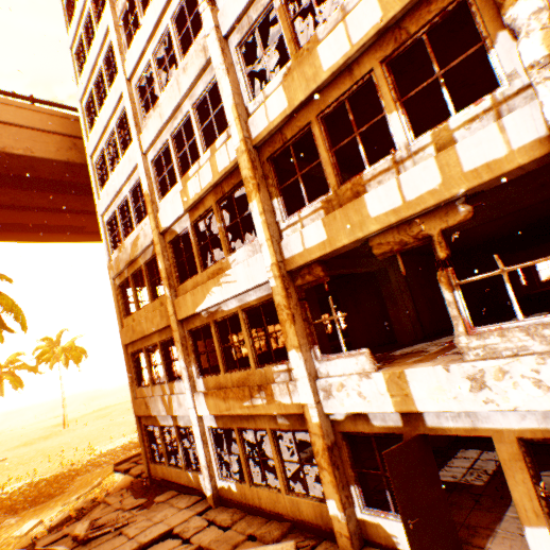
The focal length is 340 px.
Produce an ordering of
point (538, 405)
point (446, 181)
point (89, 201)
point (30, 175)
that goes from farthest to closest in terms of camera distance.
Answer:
1. point (89, 201)
2. point (30, 175)
3. point (446, 181)
4. point (538, 405)

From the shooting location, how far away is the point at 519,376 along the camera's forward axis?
4.59 meters

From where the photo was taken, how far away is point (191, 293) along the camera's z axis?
10091 mm

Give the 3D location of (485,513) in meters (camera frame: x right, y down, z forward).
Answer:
(3.91, 4.46, 6.42)

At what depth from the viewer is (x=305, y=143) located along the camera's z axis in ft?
29.2

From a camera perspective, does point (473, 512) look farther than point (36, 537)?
No

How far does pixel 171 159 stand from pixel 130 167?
1570 millimetres

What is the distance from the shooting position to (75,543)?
9325mm

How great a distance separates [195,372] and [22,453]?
88.7 ft

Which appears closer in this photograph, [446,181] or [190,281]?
[446,181]

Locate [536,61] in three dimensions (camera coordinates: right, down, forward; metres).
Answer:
(3.02, -2.47, 4.26)

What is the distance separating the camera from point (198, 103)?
9.67 metres

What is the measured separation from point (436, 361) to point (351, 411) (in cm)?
180

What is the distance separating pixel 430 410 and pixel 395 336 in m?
5.19

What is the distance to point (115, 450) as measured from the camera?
2194cm

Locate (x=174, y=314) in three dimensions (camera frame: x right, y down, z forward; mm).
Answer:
(-3267, 1303, 10749)

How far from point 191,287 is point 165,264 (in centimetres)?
150

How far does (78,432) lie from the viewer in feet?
112

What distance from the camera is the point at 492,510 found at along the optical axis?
648 cm

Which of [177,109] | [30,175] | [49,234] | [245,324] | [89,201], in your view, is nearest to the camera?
[245,324]

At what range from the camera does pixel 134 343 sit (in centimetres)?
1366

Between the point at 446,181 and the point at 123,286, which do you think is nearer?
the point at 446,181

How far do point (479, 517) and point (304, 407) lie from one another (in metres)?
3.67
